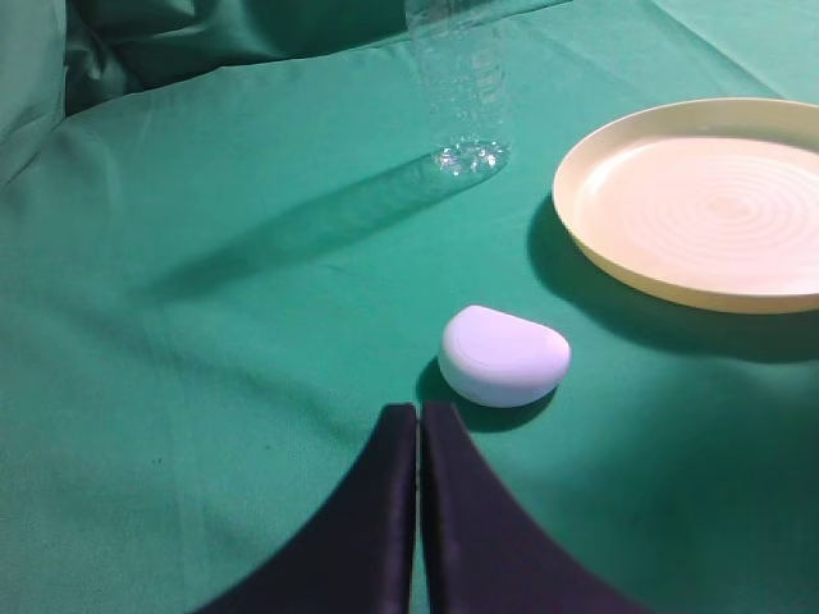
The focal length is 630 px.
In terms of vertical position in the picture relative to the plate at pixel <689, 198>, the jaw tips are further down.
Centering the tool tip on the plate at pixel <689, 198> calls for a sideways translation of 15.3 cm right.
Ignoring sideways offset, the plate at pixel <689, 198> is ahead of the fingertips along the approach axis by 25.0 cm.
